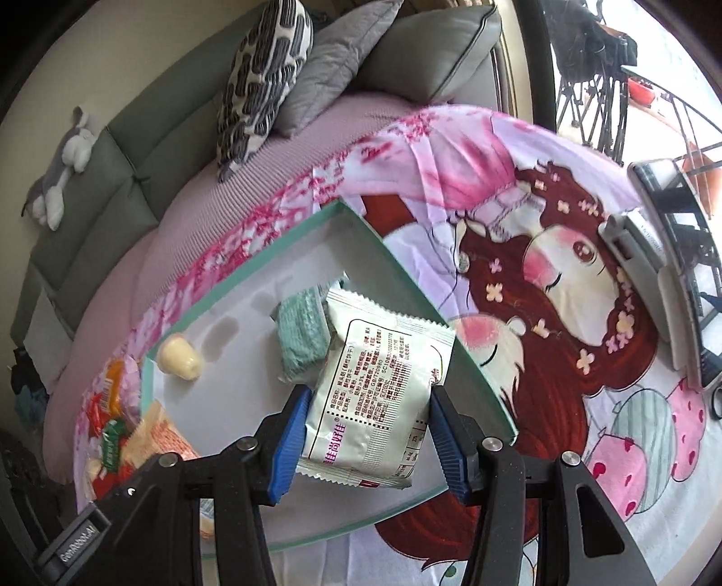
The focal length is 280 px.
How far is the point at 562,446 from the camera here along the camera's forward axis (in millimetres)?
112

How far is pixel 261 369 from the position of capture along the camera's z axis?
0.211 m

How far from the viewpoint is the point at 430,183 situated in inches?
9.62

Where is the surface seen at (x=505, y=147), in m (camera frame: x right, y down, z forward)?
(0.152, -0.187, 0.233)

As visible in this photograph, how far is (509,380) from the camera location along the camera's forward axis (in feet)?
0.461

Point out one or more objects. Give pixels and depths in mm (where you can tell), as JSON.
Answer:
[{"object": "jelly cup", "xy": [178, 359], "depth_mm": 220}, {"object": "laptop", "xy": [668, 271]}, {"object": "white foil snack packet", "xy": [384, 388], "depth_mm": 106}, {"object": "green packet", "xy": [300, 334], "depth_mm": 175}]

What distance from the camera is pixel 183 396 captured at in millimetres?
234

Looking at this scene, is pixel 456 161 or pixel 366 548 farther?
pixel 456 161

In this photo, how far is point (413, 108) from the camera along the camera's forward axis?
1.245 ft

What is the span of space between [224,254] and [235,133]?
27.8 centimetres

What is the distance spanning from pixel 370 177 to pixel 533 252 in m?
0.199

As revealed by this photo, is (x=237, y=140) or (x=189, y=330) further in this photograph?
(x=237, y=140)

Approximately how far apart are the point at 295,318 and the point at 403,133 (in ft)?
0.970

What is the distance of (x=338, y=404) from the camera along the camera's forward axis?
10.4 cm

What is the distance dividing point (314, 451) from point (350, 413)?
22 mm

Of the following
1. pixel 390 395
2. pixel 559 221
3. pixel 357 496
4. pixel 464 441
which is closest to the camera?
pixel 464 441

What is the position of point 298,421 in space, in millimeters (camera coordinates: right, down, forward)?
(-24, 37, 94)

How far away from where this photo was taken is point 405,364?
0.356ft
